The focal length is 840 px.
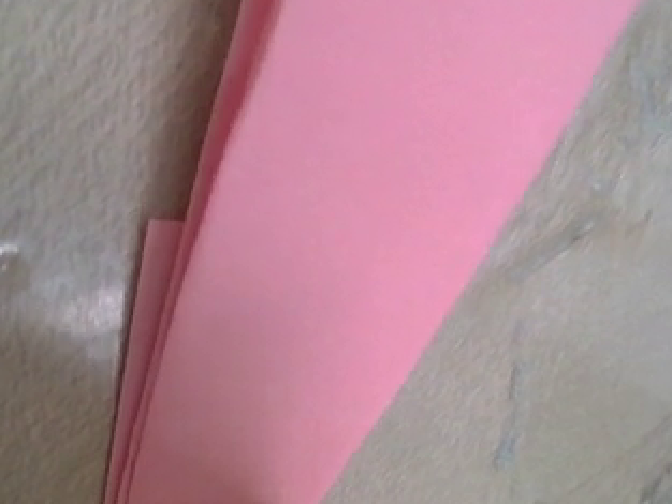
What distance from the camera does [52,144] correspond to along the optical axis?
60 mm

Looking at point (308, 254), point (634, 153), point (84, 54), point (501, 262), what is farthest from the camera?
point (634, 153)

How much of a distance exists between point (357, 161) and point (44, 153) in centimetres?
3.3

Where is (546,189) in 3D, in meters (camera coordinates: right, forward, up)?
(0.029, 0.118, 0.008)

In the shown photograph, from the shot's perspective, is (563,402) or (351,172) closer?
(351,172)

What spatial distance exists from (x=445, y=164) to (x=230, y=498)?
0.139 feet

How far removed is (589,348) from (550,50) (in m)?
0.06

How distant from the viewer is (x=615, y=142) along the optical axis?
13.0cm

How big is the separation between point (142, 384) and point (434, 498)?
2.38 inches

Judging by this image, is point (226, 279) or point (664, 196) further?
point (664, 196)

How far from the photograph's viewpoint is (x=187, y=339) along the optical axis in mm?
74

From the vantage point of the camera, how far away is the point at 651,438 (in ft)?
0.60

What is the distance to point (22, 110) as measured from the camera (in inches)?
2.28

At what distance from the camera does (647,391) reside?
17.4 centimetres

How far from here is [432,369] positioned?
0.11 m

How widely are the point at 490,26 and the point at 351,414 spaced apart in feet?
0.15

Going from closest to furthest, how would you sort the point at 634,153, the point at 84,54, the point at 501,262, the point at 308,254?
the point at 84,54 → the point at 308,254 → the point at 501,262 → the point at 634,153

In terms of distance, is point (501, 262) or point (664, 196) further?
point (664, 196)

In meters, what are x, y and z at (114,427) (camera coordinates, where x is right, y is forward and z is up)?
(-0.019, 0.072, -0.015)

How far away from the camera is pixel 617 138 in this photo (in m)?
0.13

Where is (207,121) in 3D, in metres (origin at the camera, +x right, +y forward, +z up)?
(-0.011, 0.070, 0.011)

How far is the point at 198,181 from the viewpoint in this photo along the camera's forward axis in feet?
0.23
